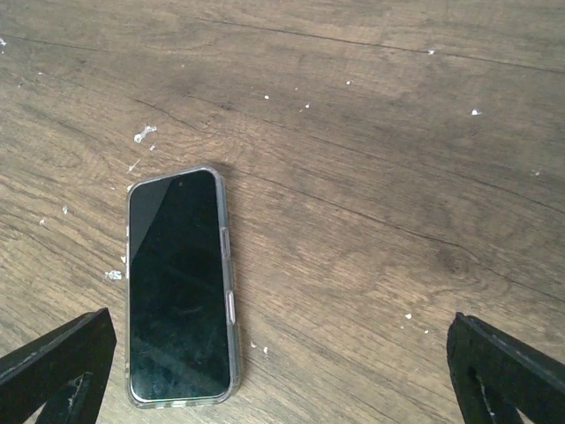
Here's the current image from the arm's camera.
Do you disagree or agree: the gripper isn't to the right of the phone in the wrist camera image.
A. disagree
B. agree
A
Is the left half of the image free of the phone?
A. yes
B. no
B
